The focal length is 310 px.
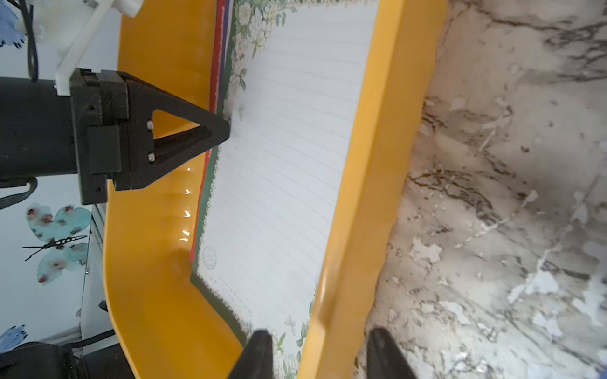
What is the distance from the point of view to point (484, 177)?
0.450ft

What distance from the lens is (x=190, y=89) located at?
0.278 metres

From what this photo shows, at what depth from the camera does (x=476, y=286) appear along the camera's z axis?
0.142m

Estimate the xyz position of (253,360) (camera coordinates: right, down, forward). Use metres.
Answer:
(-0.012, 0.040, 0.082)

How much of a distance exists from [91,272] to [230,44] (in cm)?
52.7

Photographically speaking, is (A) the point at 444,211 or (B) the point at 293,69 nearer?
(A) the point at 444,211

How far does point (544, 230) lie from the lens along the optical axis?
123 mm

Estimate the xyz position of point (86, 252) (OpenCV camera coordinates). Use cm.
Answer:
(-40.9, 10.9, 60.9)

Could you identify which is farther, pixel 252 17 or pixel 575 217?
pixel 252 17

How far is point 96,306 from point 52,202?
185 millimetres

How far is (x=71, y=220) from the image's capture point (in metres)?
0.567

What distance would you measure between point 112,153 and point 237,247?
0.114m

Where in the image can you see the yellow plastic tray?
(369, 183)

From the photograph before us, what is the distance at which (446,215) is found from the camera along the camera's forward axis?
149mm

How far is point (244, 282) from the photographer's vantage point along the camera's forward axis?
0.808 feet

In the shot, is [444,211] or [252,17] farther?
[252,17]

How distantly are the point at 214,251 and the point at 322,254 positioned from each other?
0.124 metres

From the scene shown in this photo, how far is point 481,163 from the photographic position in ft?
0.450
